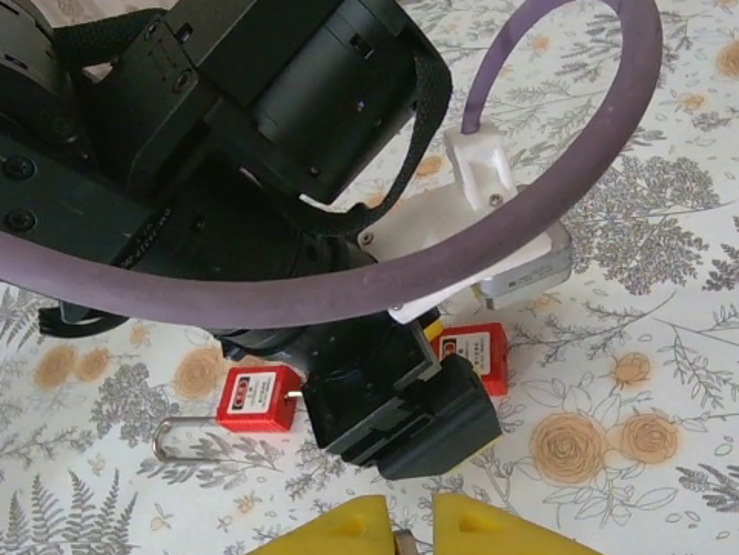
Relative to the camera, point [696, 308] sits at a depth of 0.32 m.
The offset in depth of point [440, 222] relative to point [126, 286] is 0.15 m.
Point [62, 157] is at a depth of 0.14 m.
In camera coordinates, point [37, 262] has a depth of 0.10 m.
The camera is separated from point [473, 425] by 0.25 m.
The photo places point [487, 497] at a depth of 0.31 m.
